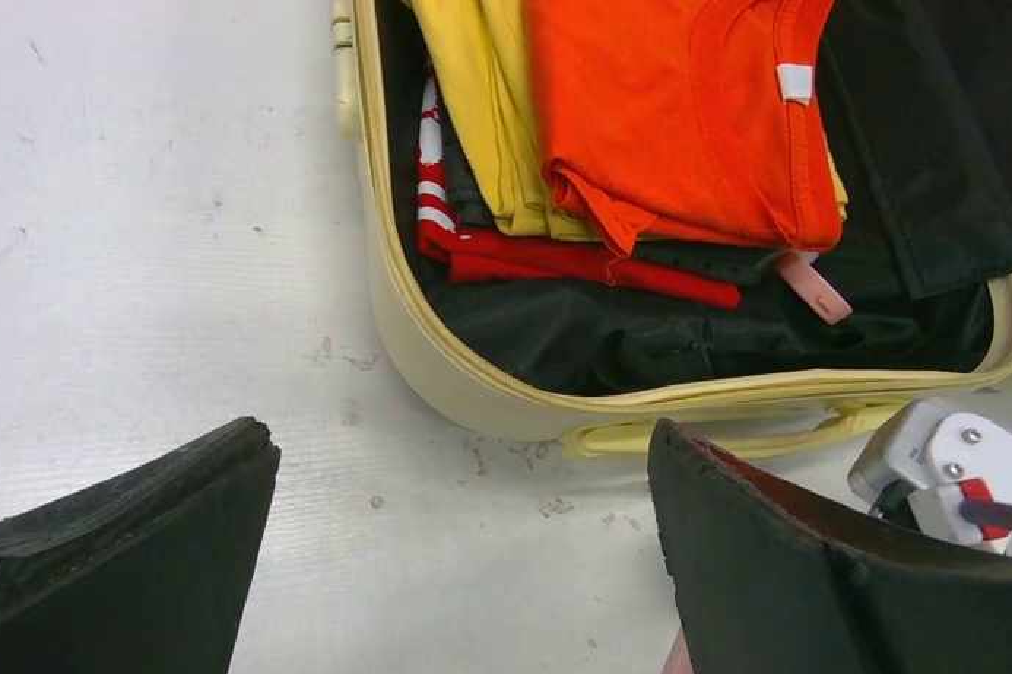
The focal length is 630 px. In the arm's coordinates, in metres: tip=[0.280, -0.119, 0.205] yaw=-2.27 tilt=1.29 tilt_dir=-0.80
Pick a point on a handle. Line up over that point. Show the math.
Handle: at (611, 441)
Going straight down, the gripper lands at: (346, 528)
Offset right in the image ≈ 0.105 m
Offset up in the image ≈ 0.034 m
Image right, in the arm's axes = (cos(yaw), sin(yaw)) = (cos(-2.27), sin(-2.27)) = (-0.644, -0.765)
Image up, in the arm's axes = (-sin(yaw), cos(yaw)) = (0.765, -0.644)
Move = offset right × image right + offset up × image up = 0.105 × (-0.644, -0.765) + 0.034 × (0.765, -0.644) = (-0.042, -0.102) m
New position = tip + move = (0.280, -0.119) + (-0.042, -0.102) = (0.238, -0.221) m
Distance to move = √((-0.042)² + (-0.102)²) = 0.110 m
Lined up before moving (within 0.02 m)? 0.110 ≥ 0.02, so no
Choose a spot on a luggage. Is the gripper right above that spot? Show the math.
Luggage: at (378, 83)
Going straight down, the gripper lands at: (346, 528)
Offset right in the image ≈ -0.017 m, ignoring height (the point only appears right of the landing spot because of the viewpoint)
Offset up in the image ≈ 0.174 m
Image right, in the arm's axes = (cos(yaw), sin(yaw)) = (cos(-2.27), sin(-2.27)) = (-0.644, -0.765)
Image up, in the arm's axes = (-sin(yaw), cos(yaw)) = (0.765, -0.644)
Move = offset right × image right + offset up × image up = -0.017 × (-0.644, -0.765) + 0.174 × (0.765, -0.644) = (0.144, -0.099) m
New position = tip + move = (0.280, -0.119) + (0.144, -0.099) = (0.424, -0.218) m
Distance to move = √(0.144² + (-0.099)²) = 0.175 m
Lined up (within 0.02 m)? 0.175 ≥ 0.02, so no
